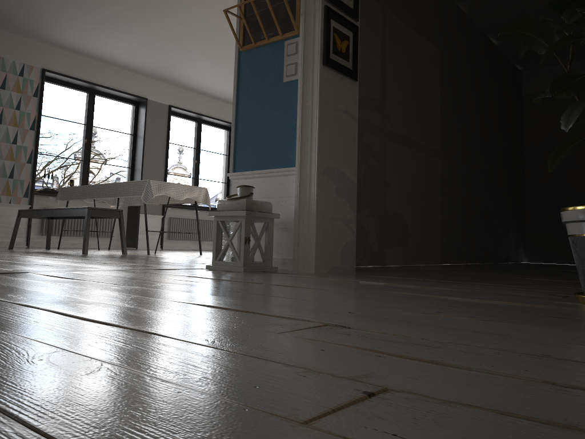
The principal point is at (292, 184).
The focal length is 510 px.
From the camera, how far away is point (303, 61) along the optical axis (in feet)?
9.59

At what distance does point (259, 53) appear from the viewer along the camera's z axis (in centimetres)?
323

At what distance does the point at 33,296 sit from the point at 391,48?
3.92 metres

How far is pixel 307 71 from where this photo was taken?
2.91m

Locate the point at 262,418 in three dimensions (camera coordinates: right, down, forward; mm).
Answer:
(-26, 203, 439)

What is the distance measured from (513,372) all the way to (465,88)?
580cm

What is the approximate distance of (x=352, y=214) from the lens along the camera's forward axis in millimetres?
3065

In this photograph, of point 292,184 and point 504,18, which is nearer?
point 292,184

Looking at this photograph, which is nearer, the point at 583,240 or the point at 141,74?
the point at 583,240

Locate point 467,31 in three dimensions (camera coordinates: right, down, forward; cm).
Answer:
(212, -186, 612)

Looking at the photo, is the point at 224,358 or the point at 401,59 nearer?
the point at 224,358

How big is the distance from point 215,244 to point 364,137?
70.3 inches

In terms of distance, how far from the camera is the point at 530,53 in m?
2.10

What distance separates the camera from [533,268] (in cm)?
485

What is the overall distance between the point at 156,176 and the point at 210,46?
2742mm

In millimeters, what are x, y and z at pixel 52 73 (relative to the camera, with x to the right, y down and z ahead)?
(-3588, -1668, 7567)

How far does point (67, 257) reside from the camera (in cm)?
392

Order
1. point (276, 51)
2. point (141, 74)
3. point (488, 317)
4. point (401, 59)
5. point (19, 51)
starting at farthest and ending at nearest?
1. point (141, 74)
2. point (19, 51)
3. point (401, 59)
4. point (276, 51)
5. point (488, 317)

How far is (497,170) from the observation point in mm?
6772

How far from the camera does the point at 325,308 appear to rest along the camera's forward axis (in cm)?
123

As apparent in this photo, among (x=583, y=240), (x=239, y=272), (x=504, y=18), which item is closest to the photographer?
(x=583, y=240)

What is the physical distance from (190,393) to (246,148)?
2742 mm

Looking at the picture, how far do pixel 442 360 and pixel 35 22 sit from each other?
749 centimetres
